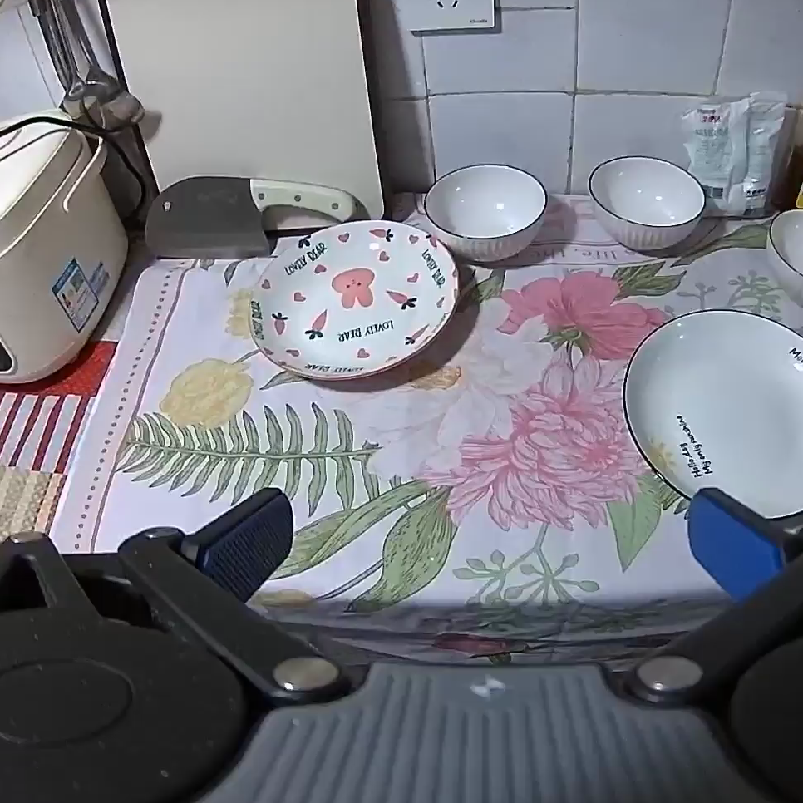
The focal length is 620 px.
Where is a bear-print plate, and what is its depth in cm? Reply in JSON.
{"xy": [345, 307], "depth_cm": 57.7}
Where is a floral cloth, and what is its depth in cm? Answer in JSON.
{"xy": [479, 505], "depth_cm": 45.4}
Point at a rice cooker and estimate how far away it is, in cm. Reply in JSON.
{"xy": [8, 250], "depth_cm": 42.5}
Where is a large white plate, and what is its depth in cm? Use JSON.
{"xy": [733, 404], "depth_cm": 49.2}
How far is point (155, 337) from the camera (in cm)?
56.7
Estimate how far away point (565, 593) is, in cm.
40.8
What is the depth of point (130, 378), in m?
0.537
